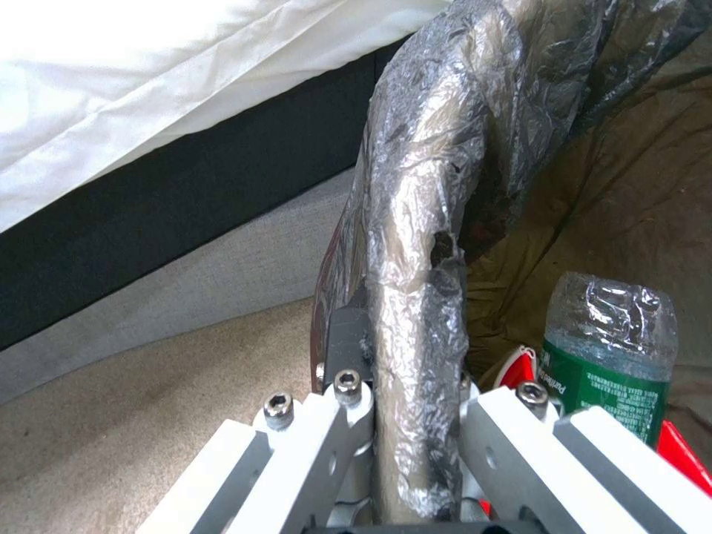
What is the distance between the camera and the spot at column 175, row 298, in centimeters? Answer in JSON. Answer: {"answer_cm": 62.5}
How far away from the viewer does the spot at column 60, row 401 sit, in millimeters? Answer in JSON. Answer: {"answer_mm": 638}
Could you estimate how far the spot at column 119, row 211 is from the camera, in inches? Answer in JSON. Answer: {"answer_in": 17.4}
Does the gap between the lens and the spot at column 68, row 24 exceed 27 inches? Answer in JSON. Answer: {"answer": false}
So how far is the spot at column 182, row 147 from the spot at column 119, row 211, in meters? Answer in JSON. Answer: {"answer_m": 0.099}
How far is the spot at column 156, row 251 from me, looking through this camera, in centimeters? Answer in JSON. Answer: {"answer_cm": 49.8}
